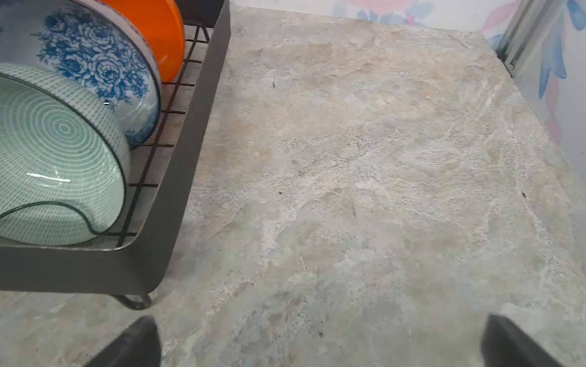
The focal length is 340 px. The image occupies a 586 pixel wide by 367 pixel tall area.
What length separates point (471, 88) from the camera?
15.52 inches

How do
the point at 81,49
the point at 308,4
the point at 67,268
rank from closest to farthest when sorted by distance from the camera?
the point at 67,268 → the point at 81,49 → the point at 308,4

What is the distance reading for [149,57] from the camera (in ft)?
0.791

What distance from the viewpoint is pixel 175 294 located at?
0.794 ft

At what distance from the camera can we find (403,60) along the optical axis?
0.417m

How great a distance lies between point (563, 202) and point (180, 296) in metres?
0.340

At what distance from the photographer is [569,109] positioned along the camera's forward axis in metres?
0.385

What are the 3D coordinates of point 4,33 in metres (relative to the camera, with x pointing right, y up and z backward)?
(-0.198, 0.098, -0.247)

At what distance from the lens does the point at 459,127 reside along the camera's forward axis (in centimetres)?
35.3

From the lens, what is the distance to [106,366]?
0.076m

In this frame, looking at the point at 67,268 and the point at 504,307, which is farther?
the point at 504,307

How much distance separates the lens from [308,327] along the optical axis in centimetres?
23.3

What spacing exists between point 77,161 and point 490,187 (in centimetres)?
33.4

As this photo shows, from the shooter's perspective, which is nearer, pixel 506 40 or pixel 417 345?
pixel 417 345

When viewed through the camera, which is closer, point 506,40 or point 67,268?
point 67,268

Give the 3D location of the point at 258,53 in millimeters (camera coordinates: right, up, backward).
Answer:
(-41, 146, -401)

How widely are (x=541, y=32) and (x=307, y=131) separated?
0.380m

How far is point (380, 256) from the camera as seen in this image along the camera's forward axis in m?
0.263

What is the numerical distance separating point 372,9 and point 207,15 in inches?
9.15

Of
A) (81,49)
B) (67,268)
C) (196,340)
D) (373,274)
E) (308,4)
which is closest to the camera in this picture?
(67,268)

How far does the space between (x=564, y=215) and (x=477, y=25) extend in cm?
30.2

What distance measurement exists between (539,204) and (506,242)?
0.062 m

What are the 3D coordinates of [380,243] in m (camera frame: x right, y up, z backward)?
(0.070, -0.043, -0.270)
